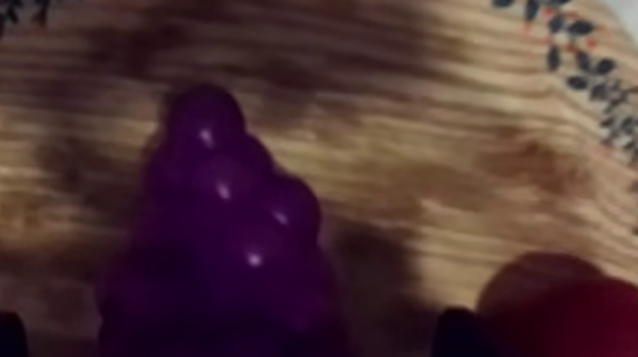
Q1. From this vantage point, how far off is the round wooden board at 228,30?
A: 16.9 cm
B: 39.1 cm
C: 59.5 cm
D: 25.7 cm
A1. A

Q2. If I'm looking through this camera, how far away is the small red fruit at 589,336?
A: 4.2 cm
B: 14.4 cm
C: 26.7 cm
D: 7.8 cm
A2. B

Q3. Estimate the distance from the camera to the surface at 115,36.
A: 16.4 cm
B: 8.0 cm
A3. A

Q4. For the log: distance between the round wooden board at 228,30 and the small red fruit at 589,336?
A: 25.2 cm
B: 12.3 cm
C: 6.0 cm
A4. B

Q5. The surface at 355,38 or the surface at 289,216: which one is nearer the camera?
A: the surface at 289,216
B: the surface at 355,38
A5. A

